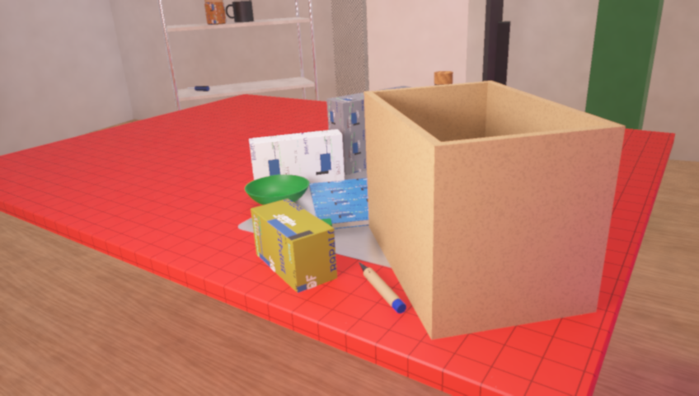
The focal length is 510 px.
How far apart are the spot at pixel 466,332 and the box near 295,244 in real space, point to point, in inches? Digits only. 9.0
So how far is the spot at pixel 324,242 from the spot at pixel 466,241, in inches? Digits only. 8.1
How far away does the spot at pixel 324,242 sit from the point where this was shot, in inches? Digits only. 26.0
